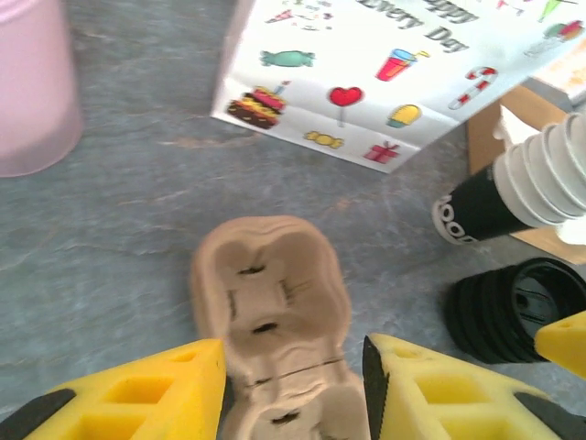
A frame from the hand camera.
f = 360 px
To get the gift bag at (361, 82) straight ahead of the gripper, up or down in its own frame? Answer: up
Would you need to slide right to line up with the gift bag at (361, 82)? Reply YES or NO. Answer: YES
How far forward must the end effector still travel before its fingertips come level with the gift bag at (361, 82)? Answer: about 0.246 m
